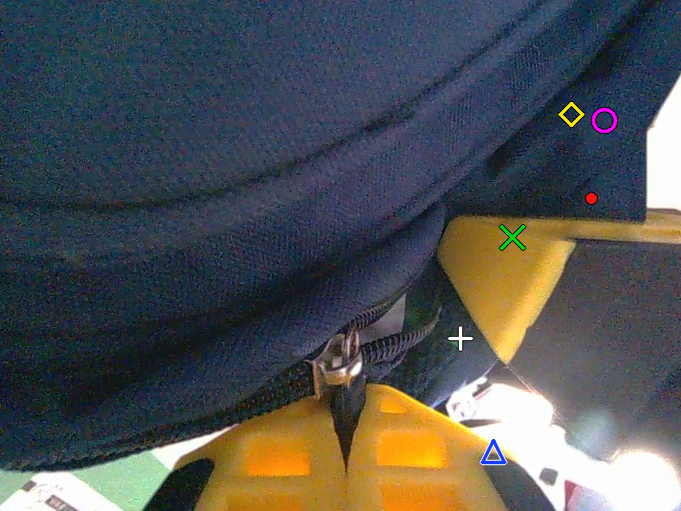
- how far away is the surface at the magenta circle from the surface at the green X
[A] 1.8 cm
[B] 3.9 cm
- B
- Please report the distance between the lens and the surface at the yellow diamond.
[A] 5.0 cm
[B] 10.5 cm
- B
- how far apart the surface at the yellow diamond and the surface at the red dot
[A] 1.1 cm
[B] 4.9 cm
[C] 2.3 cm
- C
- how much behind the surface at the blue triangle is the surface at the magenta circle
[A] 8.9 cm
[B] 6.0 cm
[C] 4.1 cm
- C
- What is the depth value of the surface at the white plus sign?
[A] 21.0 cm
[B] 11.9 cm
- B
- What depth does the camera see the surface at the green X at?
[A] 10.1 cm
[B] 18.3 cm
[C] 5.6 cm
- A
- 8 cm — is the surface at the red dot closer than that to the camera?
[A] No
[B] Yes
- A
